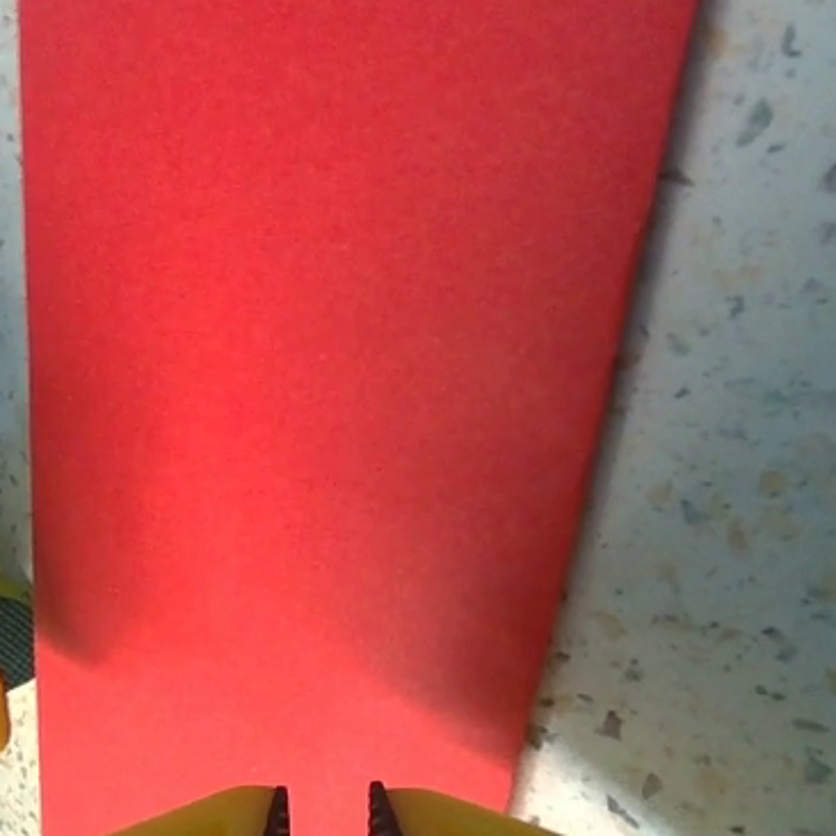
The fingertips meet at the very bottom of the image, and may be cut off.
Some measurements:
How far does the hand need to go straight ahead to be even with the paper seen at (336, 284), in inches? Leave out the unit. 1.5
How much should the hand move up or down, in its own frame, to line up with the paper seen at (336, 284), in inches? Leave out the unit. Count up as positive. 1.9
